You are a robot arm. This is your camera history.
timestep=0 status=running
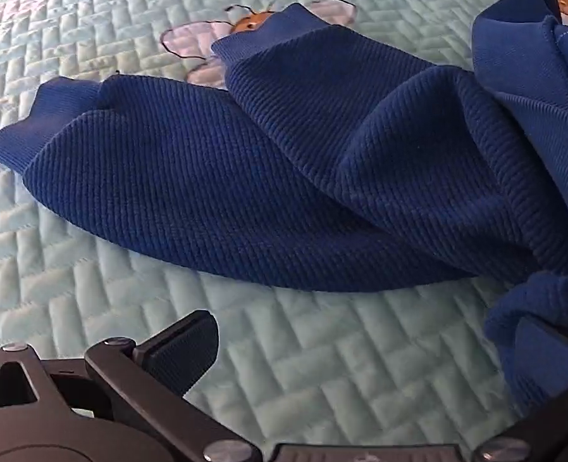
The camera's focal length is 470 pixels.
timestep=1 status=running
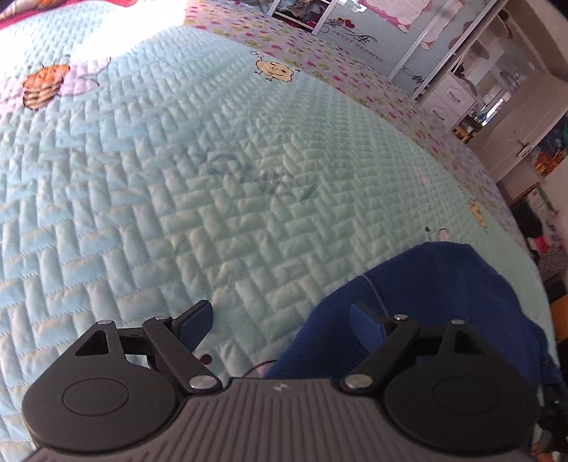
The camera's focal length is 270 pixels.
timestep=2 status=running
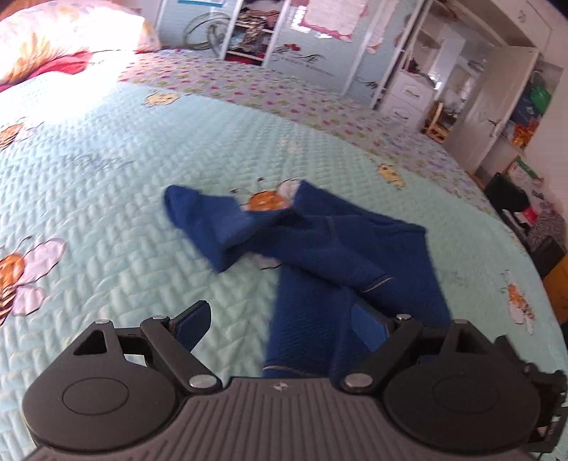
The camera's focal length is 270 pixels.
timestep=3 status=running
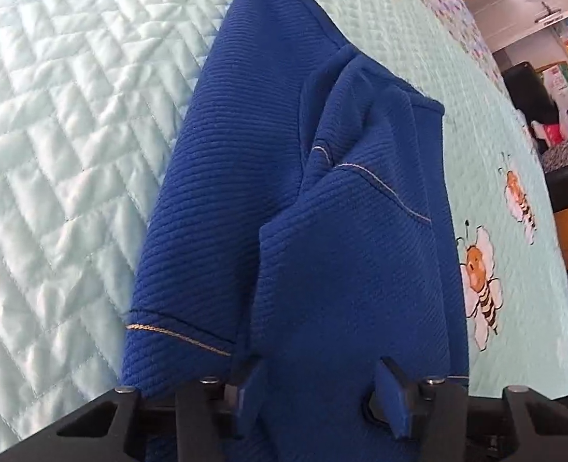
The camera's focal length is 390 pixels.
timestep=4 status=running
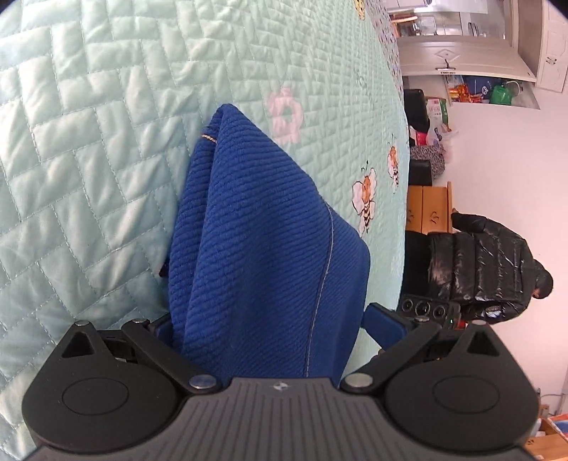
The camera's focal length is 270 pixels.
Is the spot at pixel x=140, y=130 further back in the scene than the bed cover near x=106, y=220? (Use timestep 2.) Yes
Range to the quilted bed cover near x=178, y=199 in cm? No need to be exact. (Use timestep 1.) ~18 centimeters
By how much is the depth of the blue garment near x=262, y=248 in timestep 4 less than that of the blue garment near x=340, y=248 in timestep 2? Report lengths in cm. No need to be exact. 15 centimeters
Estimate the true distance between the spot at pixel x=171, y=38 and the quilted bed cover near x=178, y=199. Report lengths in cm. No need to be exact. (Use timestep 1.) ~38 centimeters
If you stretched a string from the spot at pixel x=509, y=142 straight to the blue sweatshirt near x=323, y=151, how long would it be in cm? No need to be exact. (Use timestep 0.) ~9 centimeters
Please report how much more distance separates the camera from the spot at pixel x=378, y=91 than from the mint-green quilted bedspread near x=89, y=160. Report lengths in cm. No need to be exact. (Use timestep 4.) ~43 centimeters
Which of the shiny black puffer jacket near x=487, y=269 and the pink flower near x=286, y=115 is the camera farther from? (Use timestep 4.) The shiny black puffer jacket
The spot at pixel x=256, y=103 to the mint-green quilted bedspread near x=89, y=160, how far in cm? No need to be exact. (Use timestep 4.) ~12 centimeters
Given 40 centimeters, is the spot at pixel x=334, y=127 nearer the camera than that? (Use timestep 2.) No
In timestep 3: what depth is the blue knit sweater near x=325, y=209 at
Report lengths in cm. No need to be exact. ~17 centimeters
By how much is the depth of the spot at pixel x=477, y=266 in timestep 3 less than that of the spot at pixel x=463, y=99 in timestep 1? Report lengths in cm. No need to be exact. 118 centimeters
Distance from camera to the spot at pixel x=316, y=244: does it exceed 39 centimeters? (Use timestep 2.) No
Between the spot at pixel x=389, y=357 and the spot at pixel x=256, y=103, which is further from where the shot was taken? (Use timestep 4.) The spot at pixel x=256, y=103
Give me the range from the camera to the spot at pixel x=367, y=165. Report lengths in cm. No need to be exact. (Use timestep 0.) ~21 centimeters
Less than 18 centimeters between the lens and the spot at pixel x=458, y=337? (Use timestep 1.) Yes
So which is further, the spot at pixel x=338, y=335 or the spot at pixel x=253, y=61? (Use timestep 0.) The spot at pixel x=253, y=61
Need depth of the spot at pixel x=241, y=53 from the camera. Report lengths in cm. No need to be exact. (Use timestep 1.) ~40 centimeters
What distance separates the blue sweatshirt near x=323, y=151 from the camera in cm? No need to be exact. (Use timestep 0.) ~22 centimeters
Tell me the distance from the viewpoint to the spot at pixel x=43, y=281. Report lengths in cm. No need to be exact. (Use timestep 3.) ~11 centimeters
